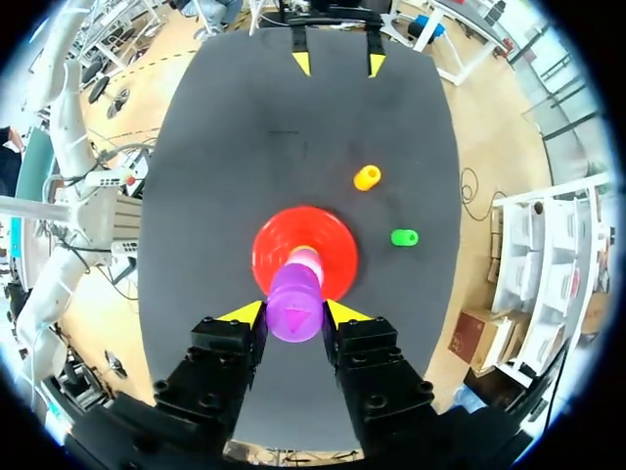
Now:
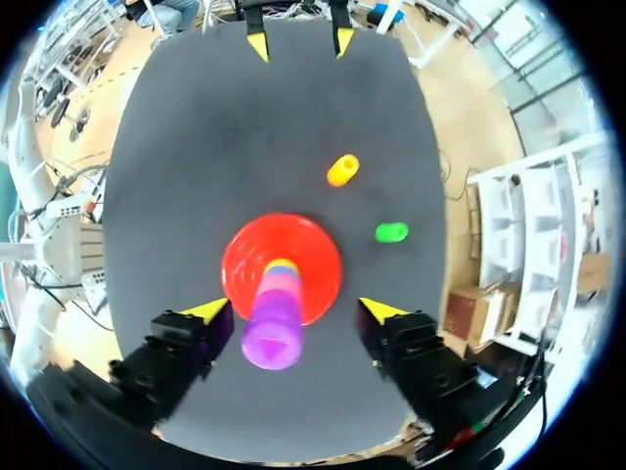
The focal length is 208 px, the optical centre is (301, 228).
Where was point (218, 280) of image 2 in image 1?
[248, 261]
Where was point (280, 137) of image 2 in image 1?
[315, 142]
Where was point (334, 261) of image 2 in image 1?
[350, 256]
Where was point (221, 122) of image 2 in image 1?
[264, 123]
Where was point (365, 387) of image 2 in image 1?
hidden
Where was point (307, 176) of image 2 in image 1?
[336, 179]
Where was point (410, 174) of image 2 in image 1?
[428, 187]
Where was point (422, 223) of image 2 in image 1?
[434, 234]
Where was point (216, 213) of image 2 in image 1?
[253, 202]
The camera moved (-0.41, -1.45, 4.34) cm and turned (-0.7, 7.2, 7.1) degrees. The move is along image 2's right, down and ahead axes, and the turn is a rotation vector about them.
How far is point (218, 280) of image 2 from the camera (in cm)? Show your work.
Same point in image 1: (248, 261)
Lens distortion: too large to triangulate
Depth by eye ≈ 29.2 cm
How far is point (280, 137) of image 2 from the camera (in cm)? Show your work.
Same point in image 1: (315, 142)
Lens distortion: too large to triangulate
Depth by eye ≈ 30.3 cm
